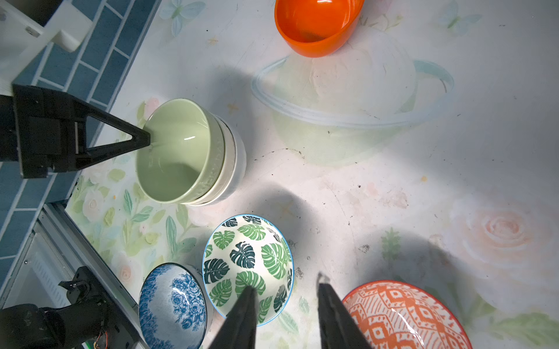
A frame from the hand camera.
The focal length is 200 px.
1. Straight-line distance, gripper fingertips to the white bowl at x=241, y=160? No need to be exact.
18 cm
